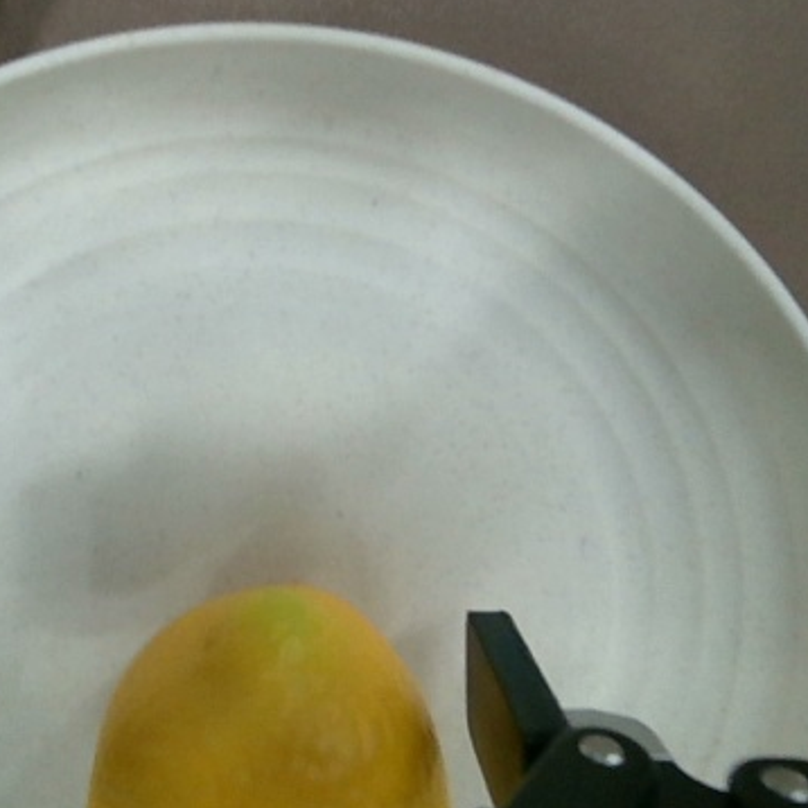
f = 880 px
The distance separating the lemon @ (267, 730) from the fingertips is 38 mm.
